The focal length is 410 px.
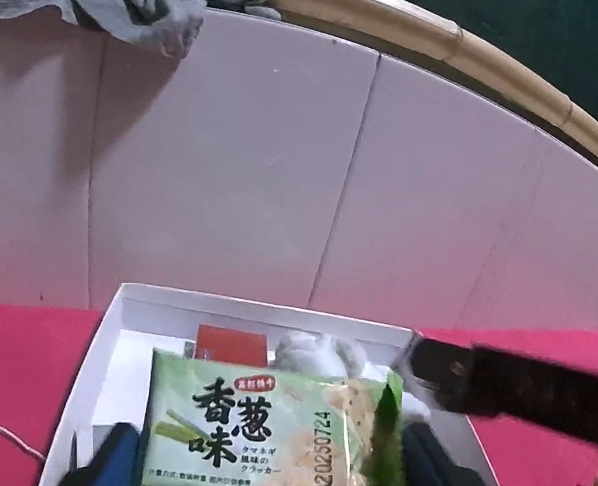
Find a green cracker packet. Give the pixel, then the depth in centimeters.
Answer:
(268, 437), 9.7 centimeters

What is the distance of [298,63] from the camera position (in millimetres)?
279

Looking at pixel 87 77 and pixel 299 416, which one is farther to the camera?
pixel 87 77

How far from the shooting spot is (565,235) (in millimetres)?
447

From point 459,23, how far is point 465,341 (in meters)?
0.44

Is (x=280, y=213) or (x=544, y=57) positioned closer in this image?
(x=280, y=213)

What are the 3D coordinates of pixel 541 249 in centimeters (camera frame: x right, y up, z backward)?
(29.6, 0.4, -44.2)

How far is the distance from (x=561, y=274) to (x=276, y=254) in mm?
401

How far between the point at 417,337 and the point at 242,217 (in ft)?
0.58

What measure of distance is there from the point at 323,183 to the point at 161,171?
12.4cm

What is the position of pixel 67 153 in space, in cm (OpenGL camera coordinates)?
(-16.0, 7.0, -25.4)

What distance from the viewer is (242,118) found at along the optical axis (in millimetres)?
285

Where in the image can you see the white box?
(113, 349)

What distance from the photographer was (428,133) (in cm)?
33.3

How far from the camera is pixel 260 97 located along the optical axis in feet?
0.93

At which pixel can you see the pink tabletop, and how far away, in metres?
(8, 363), 0.227 metres

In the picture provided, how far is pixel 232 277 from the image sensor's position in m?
0.34

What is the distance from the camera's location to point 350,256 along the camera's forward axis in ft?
1.20

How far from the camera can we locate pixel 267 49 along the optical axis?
268mm

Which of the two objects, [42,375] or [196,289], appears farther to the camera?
[196,289]
